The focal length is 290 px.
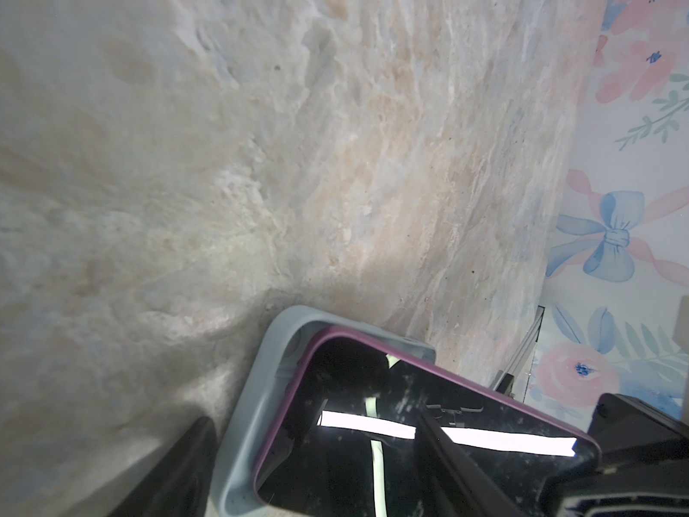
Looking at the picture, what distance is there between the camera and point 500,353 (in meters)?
0.416

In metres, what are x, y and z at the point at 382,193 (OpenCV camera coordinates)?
(0.017, -0.028, 0.137)

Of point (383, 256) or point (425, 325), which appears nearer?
point (383, 256)

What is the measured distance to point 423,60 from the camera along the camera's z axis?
5.49 inches

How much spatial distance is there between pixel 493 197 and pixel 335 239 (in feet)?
0.619

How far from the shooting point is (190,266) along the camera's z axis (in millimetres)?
77

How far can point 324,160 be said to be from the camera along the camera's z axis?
106 millimetres

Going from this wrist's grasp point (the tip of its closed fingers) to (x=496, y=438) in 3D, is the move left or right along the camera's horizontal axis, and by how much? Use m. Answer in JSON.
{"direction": "right", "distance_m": 0.075}

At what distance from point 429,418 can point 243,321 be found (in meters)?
0.066

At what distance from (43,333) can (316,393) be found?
0.076 meters

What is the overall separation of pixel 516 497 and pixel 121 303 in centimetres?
17.6

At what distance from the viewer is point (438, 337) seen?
23.1 centimetres

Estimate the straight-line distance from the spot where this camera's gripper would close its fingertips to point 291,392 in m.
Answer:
0.013

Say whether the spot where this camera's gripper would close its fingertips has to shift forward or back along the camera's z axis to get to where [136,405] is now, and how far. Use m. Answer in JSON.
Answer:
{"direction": "back", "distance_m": 0.020}

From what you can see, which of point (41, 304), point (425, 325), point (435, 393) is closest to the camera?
point (41, 304)

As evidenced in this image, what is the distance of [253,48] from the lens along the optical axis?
7.9 cm

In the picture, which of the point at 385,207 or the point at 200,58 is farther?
the point at 385,207

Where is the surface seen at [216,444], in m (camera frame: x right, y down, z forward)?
(-0.042, 0.057, 0.090)

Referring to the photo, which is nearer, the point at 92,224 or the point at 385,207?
the point at 92,224

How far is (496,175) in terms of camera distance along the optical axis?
24.9 centimetres

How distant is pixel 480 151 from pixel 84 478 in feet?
0.815

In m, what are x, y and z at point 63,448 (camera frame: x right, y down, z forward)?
(-0.068, 0.043, 0.062)

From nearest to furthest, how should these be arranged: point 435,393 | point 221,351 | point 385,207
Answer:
point 221,351, point 435,393, point 385,207

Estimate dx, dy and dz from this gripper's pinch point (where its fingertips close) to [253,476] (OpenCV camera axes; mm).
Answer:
(-20, 17, 2)

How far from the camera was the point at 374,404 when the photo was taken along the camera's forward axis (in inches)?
4.18

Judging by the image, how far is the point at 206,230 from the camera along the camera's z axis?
0.256ft

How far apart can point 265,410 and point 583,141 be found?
636mm
